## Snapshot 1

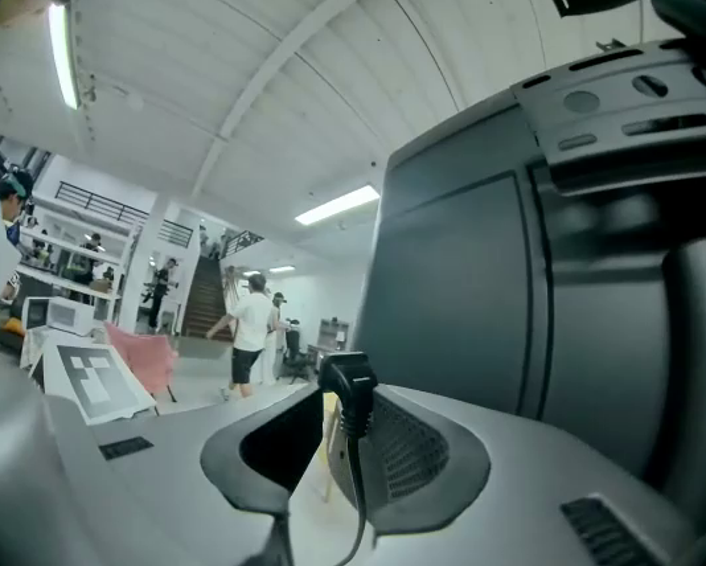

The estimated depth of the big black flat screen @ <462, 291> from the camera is 20 cm.
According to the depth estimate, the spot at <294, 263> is 528 cm from the camera.
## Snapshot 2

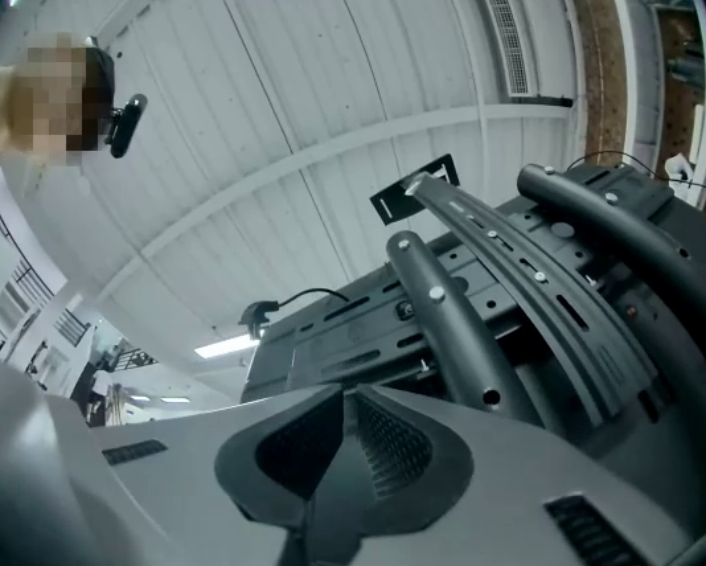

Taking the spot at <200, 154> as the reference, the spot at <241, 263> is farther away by 65 cm.
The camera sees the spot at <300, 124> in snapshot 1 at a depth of 147 cm.
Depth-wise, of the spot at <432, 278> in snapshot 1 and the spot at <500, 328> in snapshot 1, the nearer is the spot at <500, 328> in snapshot 1.
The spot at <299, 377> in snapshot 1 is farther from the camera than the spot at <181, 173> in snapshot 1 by 170 cm.
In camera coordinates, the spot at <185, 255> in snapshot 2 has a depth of 164 cm.
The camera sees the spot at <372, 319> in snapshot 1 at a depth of 32 cm.
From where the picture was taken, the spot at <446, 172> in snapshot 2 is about 48 cm away.
